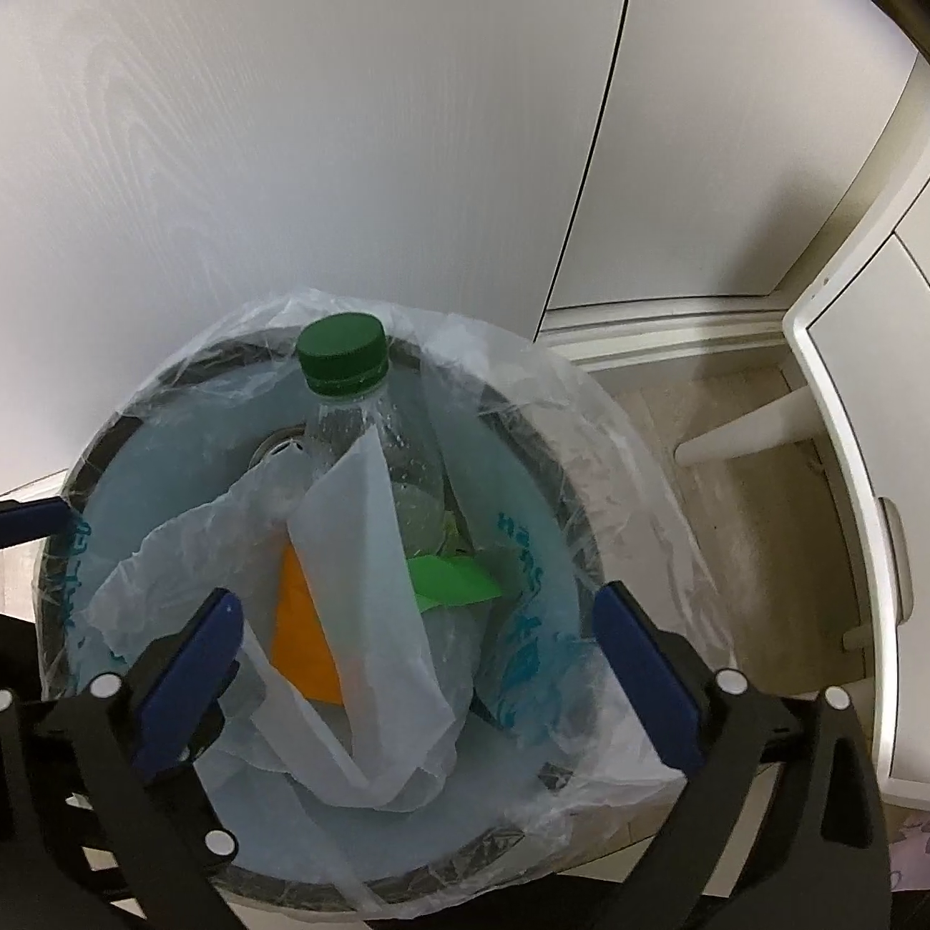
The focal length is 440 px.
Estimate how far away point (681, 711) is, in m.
0.063
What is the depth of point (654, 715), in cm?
7.3
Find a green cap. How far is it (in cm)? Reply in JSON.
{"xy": [343, 355], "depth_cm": 13.1}
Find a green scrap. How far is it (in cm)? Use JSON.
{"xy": [453, 580], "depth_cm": 19.2}
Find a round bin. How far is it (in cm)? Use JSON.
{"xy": [535, 444], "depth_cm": 14.2}
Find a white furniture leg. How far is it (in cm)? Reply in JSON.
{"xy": [750, 430], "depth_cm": 33.4}
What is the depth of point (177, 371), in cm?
16.6
